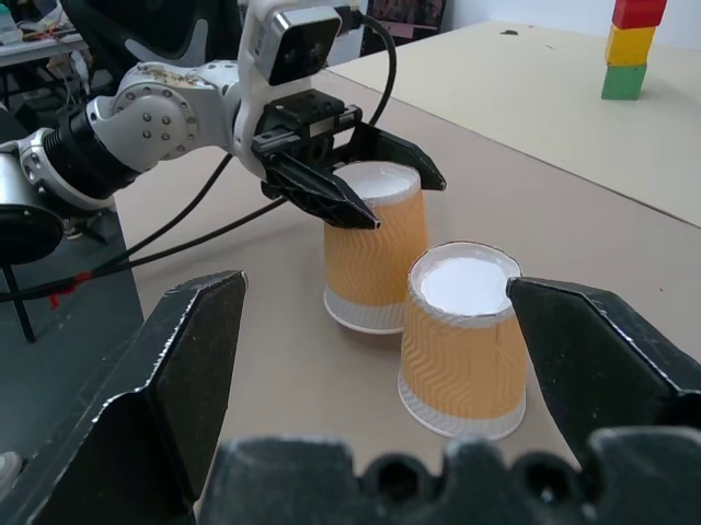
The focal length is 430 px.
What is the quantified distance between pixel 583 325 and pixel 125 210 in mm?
453

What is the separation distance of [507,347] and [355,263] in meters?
0.097

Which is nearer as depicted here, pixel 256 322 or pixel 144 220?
pixel 256 322

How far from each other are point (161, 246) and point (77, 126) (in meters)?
0.120

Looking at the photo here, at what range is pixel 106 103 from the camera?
0.297m

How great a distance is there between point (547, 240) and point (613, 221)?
2.36 inches

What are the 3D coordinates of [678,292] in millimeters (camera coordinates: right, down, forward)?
(217, 24, 281)

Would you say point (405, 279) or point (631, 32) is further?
point (631, 32)

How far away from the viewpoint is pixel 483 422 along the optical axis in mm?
218

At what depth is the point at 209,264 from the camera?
358 mm

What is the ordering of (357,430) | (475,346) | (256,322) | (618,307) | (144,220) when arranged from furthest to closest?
(144,220)
(256,322)
(357,430)
(475,346)
(618,307)

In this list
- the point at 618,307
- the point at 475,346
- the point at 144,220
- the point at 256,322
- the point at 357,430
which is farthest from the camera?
the point at 144,220

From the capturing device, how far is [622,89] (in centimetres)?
51.5

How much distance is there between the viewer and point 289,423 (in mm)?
241

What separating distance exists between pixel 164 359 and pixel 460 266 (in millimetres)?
166

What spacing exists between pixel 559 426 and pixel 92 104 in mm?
330

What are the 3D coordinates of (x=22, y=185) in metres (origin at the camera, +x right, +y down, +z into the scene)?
(-0.226, -0.049, 0.302)

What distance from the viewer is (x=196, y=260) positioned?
0.363 m

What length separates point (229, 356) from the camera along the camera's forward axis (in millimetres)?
88

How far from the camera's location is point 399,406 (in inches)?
9.52

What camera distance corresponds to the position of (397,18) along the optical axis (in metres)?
1.113

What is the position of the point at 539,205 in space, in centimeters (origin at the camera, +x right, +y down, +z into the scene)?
(16.9, -4.5, 37.8)
